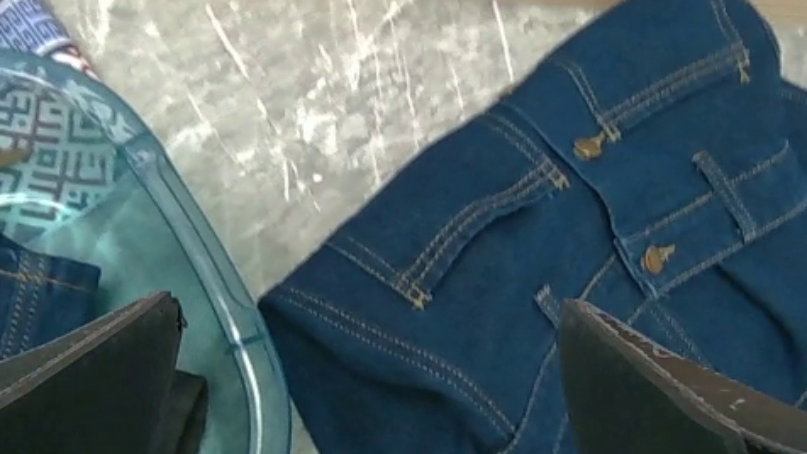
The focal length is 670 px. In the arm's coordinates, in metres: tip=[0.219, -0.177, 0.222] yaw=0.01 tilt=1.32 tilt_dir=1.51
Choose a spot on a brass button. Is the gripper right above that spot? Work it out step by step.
Brass button: at (655, 258)
Where the gripper would land: (298, 407)
Error right in the image ≈ 0.209 m
Error up in the image ≈ 0.105 m
Image right, in the arm's axes = (cos(yaw), sin(yaw)) = (cos(0.01), sin(0.01)) = (1.000, 0.010)
Image up, in the arm's axes = (-sin(yaw), cos(yaw)) = (-0.010, 1.000)
Move = error right · image right + error up · image up = 0.209 · (1.000, 0.010) + 0.105 · (-0.010, 1.000) = (0.208, 0.107) m
New position = tip + move = (0.219, -0.177) + (0.208, 0.107) = (0.427, -0.070) m
Length of the move = √(0.208² + 0.107²) = 0.234 m
Lined up (within 0.02 m)? 0.234 ≥ 0.02, so no
